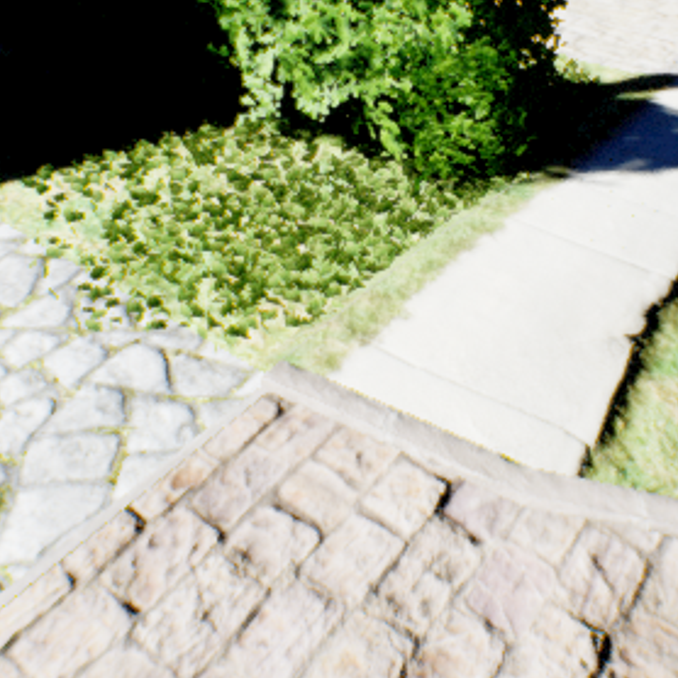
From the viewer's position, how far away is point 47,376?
452 cm

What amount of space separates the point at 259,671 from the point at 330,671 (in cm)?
26

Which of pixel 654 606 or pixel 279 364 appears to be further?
pixel 279 364

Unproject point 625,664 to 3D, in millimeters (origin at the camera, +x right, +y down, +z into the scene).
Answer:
(1098, 1193, 3172)

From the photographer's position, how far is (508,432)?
13.1 feet

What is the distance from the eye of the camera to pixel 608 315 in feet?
15.3

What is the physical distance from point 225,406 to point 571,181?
334 cm

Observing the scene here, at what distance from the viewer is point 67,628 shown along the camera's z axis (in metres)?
3.42

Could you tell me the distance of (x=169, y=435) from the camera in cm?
418

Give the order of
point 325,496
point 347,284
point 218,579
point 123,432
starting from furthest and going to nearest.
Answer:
point 347,284 → point 123,432 → point 325,496 → point 218,579

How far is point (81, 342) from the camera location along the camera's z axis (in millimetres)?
4727

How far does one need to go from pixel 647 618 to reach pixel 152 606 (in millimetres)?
1976

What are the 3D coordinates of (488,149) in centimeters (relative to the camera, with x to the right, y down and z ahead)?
(114, -144, 569)

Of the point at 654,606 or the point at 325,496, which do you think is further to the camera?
the point at 325,496

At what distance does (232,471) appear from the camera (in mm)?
3974

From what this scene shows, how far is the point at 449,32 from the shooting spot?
17.0ft

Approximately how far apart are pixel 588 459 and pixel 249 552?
162 cm

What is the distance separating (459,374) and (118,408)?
181cm

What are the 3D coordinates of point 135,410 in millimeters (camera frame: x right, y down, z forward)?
(-1040, 327, 4307)

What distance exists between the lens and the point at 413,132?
6.06m

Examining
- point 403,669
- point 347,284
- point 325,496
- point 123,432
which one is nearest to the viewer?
point 403,669

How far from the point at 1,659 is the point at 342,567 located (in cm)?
131

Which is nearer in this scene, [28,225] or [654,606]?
[654,606]
